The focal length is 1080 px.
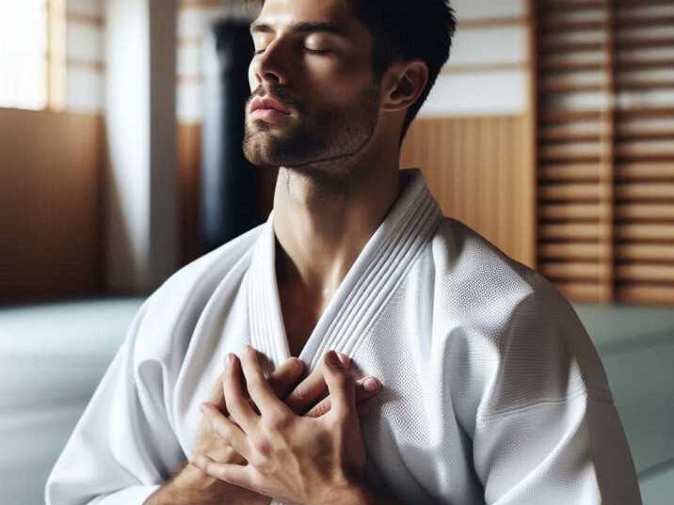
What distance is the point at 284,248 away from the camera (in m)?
1.50

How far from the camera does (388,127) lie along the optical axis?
4.60 feet

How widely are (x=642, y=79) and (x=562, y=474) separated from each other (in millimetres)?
9354

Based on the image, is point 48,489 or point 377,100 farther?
point 48,489

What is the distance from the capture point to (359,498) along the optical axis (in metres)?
1.29

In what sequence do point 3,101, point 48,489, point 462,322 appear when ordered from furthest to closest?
1. point 3,101
2. point 48,489
3. point 462,322

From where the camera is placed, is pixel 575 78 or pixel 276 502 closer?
pixel 276 502

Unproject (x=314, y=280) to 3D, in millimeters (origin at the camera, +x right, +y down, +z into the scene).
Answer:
(-30, 39, 1480)

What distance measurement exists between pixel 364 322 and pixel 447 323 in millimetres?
131

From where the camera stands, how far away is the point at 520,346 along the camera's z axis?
1.27 metres

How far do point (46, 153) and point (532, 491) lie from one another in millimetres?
9985

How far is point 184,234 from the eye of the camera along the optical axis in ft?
39.9

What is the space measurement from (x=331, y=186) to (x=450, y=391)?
0.31 metres

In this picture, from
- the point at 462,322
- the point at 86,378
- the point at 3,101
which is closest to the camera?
the point at 462,322

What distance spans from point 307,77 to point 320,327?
318 millimetres

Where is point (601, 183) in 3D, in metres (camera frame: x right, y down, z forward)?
(2.52, -0.66, 10.35)

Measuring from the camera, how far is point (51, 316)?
9.00 meters

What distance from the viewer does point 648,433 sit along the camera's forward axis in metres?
4.61

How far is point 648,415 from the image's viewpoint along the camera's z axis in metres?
5.01

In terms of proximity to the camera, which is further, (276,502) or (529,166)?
(529,166)

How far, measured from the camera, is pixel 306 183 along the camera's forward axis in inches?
55.2

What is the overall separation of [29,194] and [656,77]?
19.9 feet

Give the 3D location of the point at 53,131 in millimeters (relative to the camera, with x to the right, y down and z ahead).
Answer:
(-2811, -1203, 10734)
